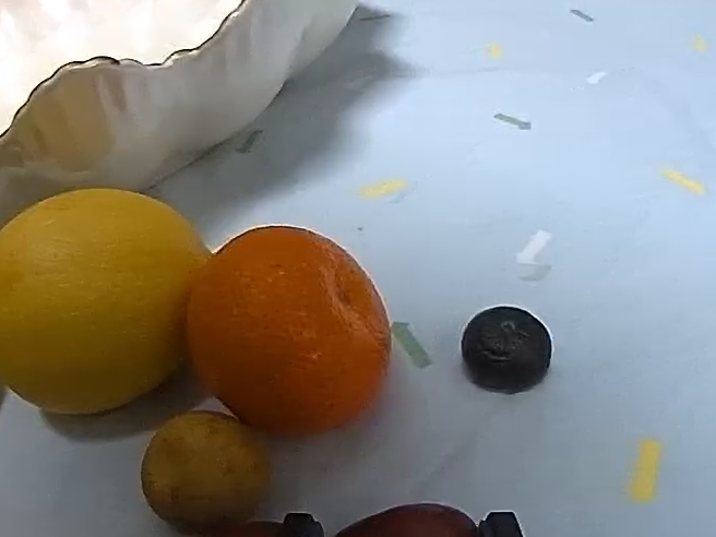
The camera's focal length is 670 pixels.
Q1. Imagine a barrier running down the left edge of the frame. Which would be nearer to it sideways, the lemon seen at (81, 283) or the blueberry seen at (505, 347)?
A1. The lemon

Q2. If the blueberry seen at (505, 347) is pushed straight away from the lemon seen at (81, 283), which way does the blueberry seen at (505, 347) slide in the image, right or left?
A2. Right

